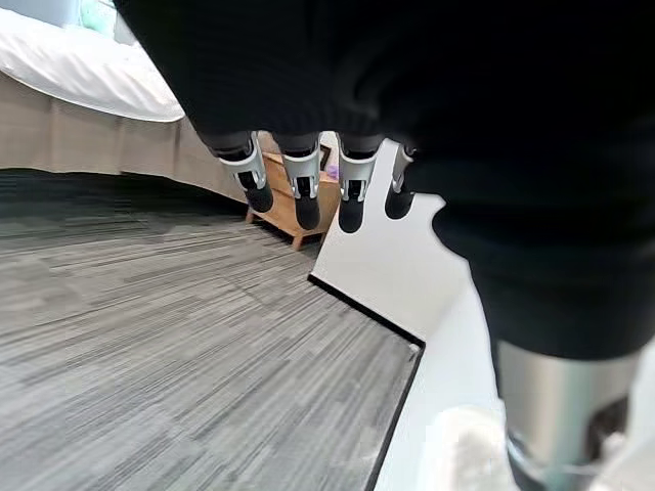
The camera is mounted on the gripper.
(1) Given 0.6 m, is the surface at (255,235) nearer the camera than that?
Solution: No
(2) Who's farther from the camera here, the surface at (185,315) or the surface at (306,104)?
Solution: The surface at (185,315)
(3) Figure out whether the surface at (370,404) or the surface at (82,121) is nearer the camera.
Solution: The surface at (370,404)
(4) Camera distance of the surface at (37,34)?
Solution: 0.850 m
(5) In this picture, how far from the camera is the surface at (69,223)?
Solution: 0.998 m
